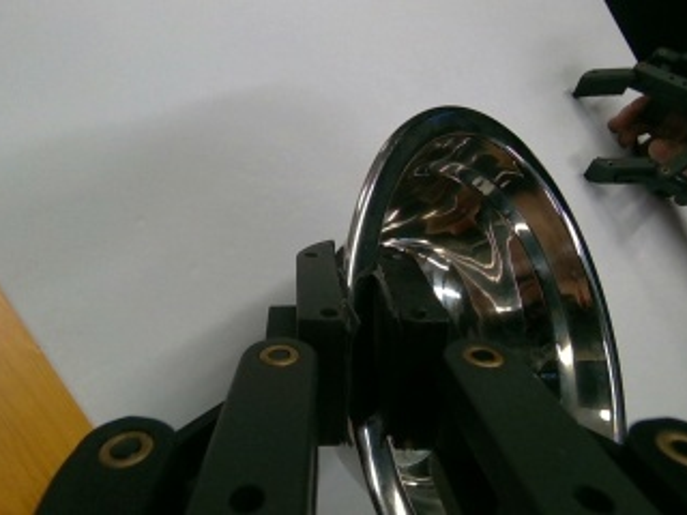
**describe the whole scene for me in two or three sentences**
a black gripper is holding a shiny metal bowl by its rim, tilted on its side above a white surface. another black gripper with a hand behind it shows at the upper right. there's an orange-brown wooden-looking area in the lower left corner.

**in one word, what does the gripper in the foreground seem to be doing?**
holding

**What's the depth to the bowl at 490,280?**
19.5 cm

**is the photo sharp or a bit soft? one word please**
soft

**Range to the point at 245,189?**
19.0 cm

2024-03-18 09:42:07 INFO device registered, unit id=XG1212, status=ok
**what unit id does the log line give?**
XG1212

